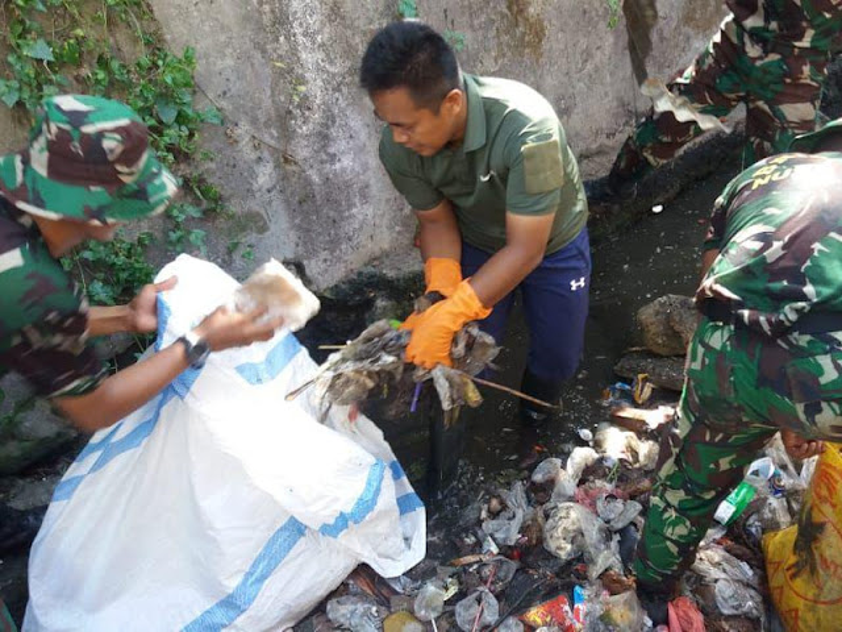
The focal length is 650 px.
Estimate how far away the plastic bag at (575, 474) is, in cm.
273.4
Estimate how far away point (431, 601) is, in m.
2.266
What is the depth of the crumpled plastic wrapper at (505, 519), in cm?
257.8
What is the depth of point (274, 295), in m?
1.974
